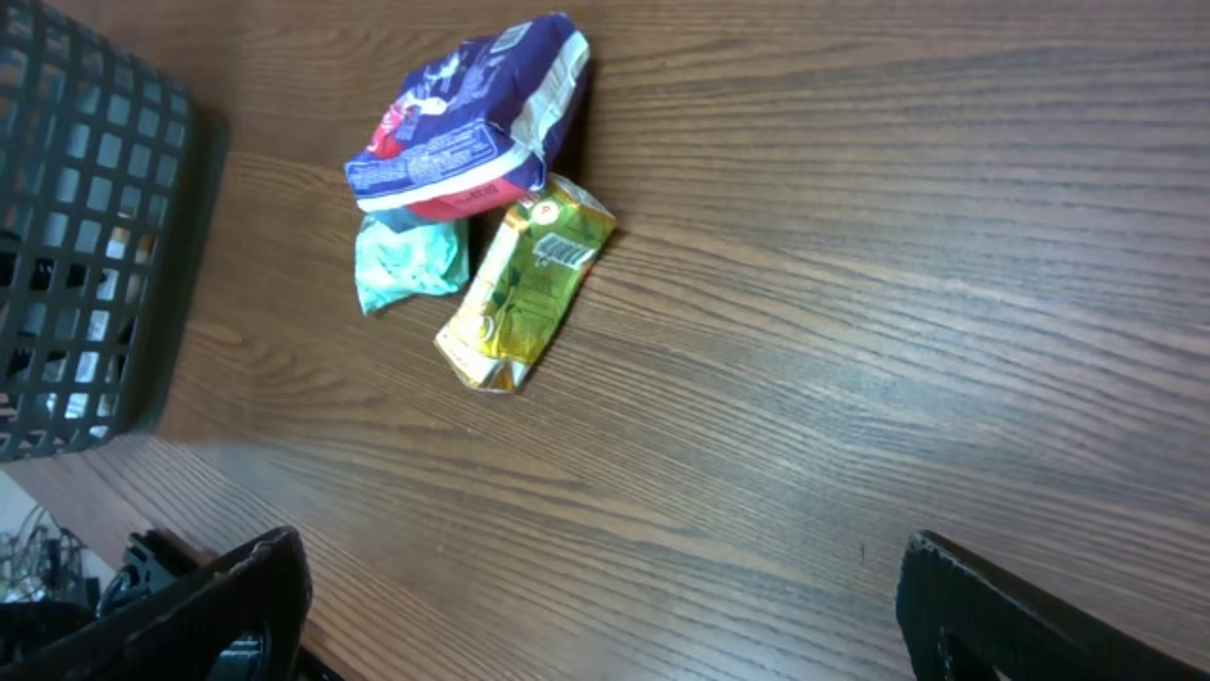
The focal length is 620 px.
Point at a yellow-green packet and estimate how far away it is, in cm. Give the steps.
Pixel: (556, 226)
Opposite edges: (467, 383), (579, 188)
Size in the image = sqrt((579 - 467)^2 + (383 - 188)^2) = 225 px
True size: about 13.4 cm
Distance = focal length * true size / size in the image = 620 * 13.4 / 225 = 36.9 cm
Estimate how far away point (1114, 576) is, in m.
0.260
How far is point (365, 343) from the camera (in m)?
0.480
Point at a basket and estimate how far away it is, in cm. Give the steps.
Pixel: (110, 142)
Opposite edges: (112, 46), (112, 436)
Size in the image = 436 - 46 = 390 px
True size: about 34.4 cm
Distance = focal length * true size / size in the image = 620 * 34.4 / 390 = 54.7 cm
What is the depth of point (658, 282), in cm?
37.2
